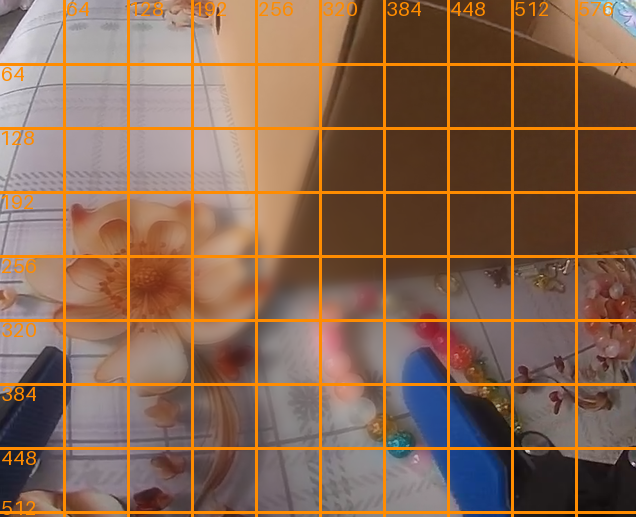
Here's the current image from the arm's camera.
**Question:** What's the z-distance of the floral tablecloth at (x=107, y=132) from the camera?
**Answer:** around 7.3 inches

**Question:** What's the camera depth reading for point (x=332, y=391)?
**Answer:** around 5.7 inches

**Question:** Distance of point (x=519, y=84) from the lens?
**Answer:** around 3.9 inches

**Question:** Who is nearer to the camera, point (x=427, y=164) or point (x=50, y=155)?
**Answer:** point (x=427, y=164)

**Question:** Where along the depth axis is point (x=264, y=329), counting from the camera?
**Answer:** around 6.0 inches

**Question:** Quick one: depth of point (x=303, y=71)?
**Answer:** around 4.2 inches

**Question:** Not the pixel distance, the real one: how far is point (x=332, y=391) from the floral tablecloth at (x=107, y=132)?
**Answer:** around 6.2 inches

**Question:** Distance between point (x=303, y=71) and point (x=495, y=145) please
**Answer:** around 2.4 inches

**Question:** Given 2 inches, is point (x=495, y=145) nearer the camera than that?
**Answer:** no

